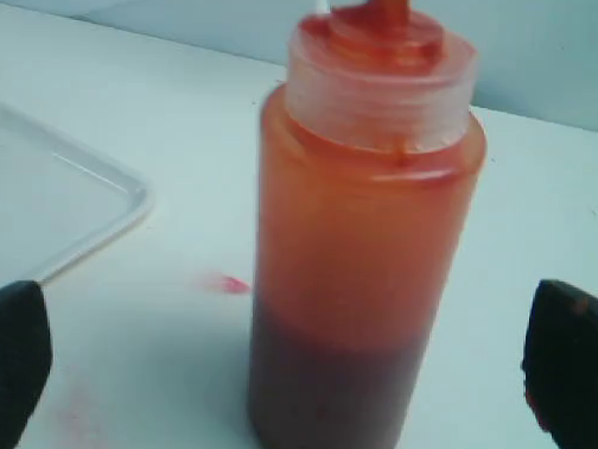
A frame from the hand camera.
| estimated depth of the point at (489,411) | 0.283 meters |
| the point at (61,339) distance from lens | 0.286 meters |
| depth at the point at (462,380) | 0.295 meters |
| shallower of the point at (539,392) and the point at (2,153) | The point at (539,392) |
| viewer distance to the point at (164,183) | 0.393 meters |
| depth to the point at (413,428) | 0.272 meters |
